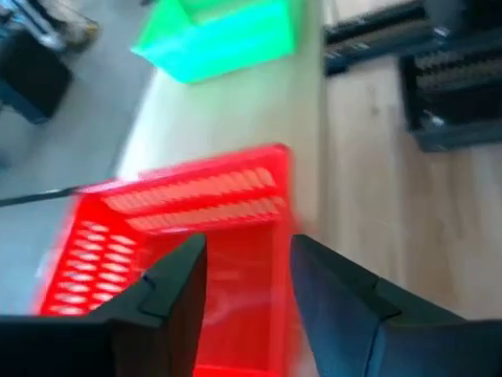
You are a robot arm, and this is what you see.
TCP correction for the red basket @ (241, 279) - left 0.0 centimeters, then down 6.5 centimeters
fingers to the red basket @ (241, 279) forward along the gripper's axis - 8.0 centimeters
